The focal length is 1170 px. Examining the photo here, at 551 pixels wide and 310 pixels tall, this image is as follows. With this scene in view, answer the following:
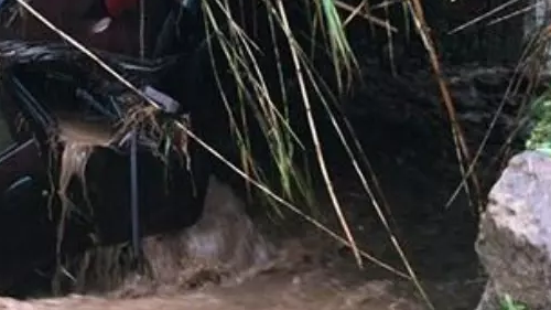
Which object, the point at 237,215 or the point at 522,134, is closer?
the point at 522,134

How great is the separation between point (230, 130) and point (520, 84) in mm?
1194

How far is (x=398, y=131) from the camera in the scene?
7.15 meters

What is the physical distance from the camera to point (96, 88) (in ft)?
14.4

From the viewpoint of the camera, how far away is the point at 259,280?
16.1ft

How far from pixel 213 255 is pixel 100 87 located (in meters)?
0.95

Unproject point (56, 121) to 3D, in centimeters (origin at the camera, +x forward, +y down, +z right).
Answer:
(434, -12, -82)

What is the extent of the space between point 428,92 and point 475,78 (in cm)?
31

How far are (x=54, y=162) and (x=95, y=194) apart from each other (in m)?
0.20

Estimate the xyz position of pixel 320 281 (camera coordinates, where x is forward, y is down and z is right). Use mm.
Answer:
(4923, 523, 181)

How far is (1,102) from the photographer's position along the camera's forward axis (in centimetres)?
430

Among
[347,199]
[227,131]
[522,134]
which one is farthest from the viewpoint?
[347,199]

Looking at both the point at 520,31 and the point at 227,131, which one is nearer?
the point at 227,131

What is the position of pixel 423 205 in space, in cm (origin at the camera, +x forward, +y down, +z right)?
(613, 26, 76)

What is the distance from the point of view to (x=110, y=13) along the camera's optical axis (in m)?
4.31

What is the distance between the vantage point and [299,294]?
474 centimetres

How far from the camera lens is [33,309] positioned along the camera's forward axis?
408 cm

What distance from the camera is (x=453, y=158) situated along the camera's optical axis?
6.79 m

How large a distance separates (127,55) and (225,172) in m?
0.97

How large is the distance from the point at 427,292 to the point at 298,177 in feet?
2.38

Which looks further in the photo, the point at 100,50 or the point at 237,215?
the point at 237,215

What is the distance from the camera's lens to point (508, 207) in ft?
9.53

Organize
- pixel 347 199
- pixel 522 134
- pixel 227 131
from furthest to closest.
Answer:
pixel 347 199 → pixel 227 131 → pixel 522 134
